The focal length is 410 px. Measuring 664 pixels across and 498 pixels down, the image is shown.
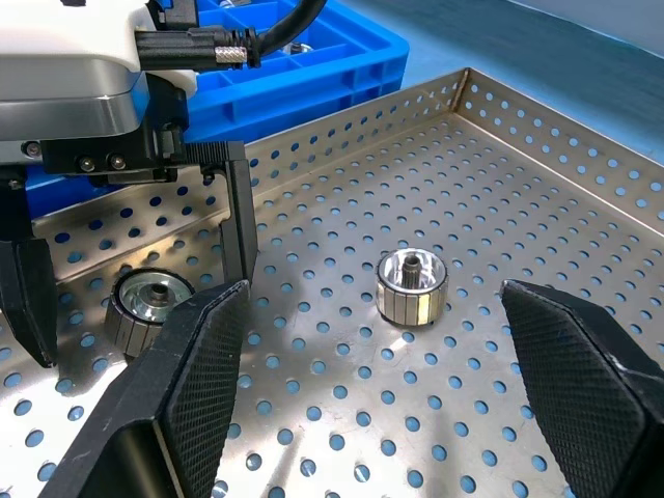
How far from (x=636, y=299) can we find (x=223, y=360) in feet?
0.810

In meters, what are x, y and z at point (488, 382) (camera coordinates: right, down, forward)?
(0.074, 0.061, 0.189)

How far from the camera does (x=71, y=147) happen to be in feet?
0.444

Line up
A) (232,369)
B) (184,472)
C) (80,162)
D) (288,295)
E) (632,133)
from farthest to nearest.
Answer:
(632,133) > (288,295) > (80,162) > (232,369) > (184,472)

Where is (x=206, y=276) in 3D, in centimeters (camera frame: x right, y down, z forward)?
(-6.2, 1.4, 21.1)

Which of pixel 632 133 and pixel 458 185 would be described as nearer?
pixel 458 185

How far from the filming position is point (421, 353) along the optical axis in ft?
0.642

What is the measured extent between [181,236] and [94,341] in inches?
2.74

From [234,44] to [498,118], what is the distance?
0.925ft

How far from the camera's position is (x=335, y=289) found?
8.46 inches

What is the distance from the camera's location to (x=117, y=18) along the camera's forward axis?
85 mm

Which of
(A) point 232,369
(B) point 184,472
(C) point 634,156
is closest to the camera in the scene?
(B) point 184,472

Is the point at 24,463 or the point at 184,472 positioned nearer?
the point at 184,472

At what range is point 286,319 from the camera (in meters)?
0.199

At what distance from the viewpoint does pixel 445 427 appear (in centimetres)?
17.3

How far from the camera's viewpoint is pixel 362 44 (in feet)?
1.052

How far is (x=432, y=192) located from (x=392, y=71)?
0.319 ft

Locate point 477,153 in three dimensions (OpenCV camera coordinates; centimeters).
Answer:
(11.6, -7.5, 31.4)

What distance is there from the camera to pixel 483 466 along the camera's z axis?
164mm

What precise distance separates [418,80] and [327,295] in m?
0.265

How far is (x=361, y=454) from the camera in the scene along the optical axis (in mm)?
162

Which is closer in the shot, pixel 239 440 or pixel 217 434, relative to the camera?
pixel 217 434

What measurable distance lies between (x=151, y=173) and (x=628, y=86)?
474 millimetres
